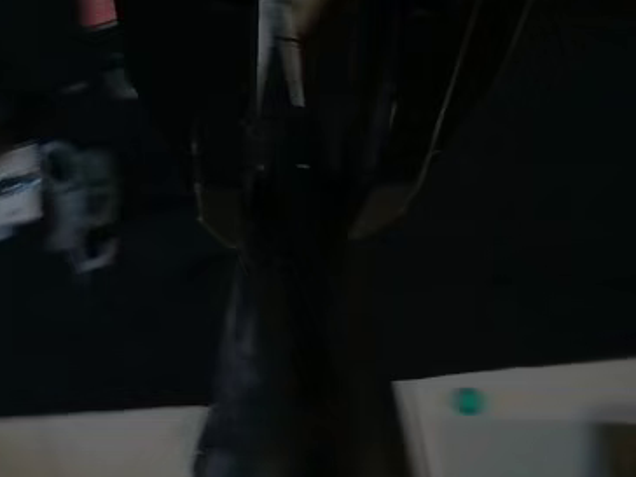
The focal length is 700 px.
Question: Camera-to-surface at column 537, row 353 range? No need to be exact.
Answer: 25in

Question: How far from the camera would you say the surface at column 502, row 390 is? No need to be exact.
Answer: 26in

Question: how much further is the surface at column 100, row 163 than the surface at column 614, row 458 from the cam
No need to be exact.
Answer: 6in

Question: camera to the surface at column 42, row 175 distance pls
No need to be exact.
Answer: 29in

